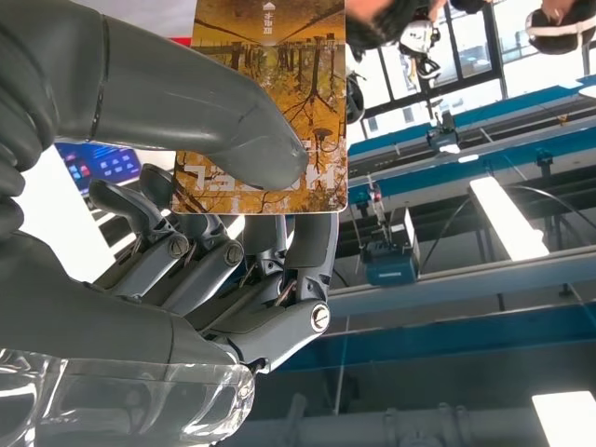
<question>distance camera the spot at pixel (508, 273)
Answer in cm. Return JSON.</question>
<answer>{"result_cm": 197}</answer>
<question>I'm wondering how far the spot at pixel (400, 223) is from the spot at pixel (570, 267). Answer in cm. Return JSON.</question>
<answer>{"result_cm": 81}</answer>
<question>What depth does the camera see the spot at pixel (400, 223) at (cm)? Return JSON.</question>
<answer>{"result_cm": 206}</answer>
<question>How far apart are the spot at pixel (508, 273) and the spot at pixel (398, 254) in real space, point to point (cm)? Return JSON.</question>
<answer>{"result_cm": 55}</answer>
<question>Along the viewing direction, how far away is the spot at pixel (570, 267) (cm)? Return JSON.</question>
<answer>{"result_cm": 188}</answer>
